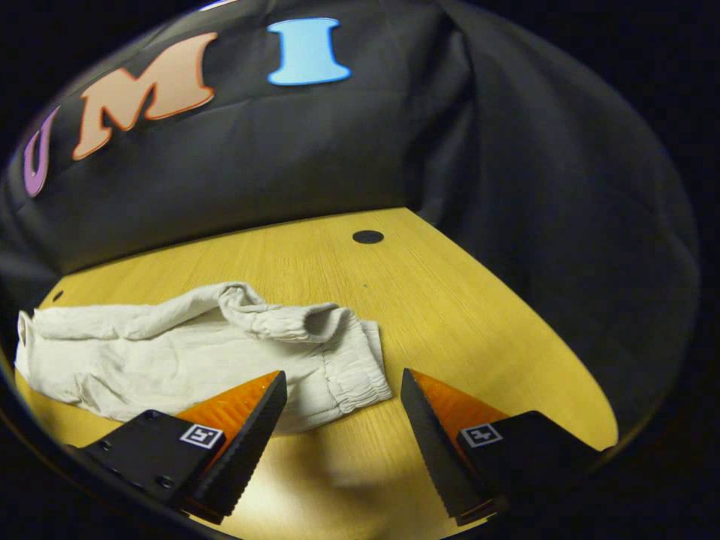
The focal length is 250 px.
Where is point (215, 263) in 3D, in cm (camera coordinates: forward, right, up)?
(36.1, -24.8, 1.4)

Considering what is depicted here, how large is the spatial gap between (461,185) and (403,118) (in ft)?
0.79

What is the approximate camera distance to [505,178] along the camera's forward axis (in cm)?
48.4

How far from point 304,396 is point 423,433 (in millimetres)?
87

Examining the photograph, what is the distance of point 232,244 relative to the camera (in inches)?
16.89

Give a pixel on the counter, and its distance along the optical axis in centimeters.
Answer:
(463, 300), 25.7 centimeters

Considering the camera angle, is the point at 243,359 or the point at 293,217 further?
the point at 293,217

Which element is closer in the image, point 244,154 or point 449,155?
point 244,154

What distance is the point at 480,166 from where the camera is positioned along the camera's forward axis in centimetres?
52.2

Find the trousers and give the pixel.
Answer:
[163, 356]

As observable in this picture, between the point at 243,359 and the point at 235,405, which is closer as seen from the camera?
the point at 235,405

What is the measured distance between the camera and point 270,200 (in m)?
0.48

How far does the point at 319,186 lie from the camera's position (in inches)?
19.34

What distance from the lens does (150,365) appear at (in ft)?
0.44

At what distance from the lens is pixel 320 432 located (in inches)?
4.95

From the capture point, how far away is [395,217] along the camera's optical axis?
1.676 feet

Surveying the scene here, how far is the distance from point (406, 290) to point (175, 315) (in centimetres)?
25.3

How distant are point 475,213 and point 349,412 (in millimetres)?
602

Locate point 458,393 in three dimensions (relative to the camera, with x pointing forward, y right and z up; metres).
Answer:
(0.102, 0.052, -0.071)
